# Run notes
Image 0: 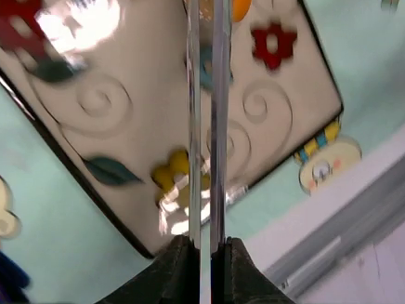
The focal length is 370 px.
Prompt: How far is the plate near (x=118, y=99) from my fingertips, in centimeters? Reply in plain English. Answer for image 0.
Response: The plate near (x=118, y=99) is 14.8 cm away.

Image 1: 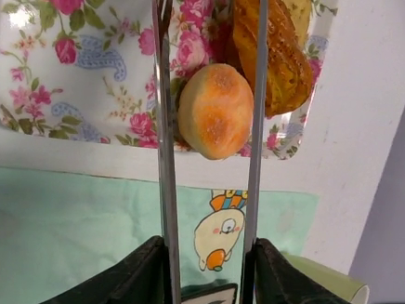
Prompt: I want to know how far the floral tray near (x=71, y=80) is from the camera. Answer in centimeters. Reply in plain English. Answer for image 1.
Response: Its depth is about 20.4 cm.

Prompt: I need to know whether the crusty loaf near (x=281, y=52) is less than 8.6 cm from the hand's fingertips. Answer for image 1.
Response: Nope

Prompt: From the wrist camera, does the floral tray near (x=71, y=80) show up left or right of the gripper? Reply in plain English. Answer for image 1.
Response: Left, I think.

